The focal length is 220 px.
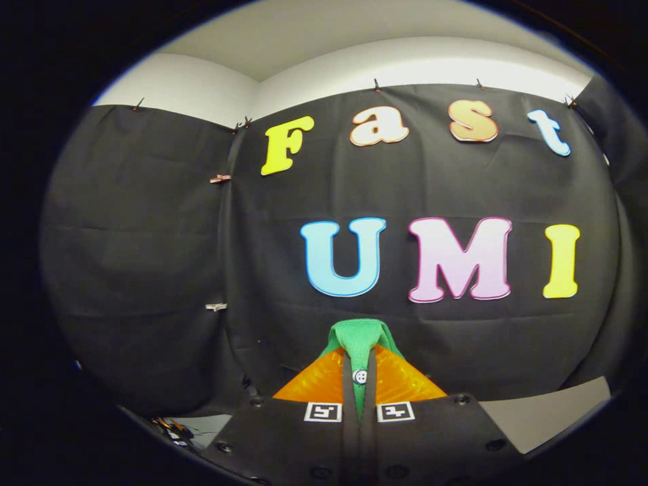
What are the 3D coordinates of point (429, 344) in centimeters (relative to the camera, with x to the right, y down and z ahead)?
(35.0, 40.4, 62.1)

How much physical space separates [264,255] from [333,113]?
810 millimetres

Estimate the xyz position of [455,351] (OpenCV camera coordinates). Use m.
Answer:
(0.439, 0.434, 0.574)

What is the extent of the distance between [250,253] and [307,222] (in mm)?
335

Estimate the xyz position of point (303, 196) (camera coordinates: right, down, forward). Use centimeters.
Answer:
(-8.8, -21.8, 88.2)

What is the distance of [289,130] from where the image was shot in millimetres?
968

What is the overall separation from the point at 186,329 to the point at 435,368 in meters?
1.081

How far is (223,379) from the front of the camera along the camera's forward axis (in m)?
0.888

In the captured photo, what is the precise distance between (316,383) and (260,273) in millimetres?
910

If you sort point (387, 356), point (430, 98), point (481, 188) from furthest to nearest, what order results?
1. point (430, 98)
2. point (481, 188)
3. point (387, 356)

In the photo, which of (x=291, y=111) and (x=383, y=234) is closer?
(x=383, y=234)

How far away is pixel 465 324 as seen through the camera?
57.6 cm

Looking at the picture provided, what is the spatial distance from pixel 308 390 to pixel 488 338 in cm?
77.4

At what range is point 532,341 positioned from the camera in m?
0.434

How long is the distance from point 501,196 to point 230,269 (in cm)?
119.4

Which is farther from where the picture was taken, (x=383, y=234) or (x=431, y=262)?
(x=383, y=234)

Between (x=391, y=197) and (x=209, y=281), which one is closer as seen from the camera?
(x=391, y=197)

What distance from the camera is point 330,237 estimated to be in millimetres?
814

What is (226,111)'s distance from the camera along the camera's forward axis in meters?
1.214

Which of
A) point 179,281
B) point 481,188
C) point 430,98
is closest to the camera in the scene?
point 481,188

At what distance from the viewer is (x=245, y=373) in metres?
0.958

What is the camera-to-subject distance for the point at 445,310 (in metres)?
0.613

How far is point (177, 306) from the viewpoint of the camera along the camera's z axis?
81.1 centimetres
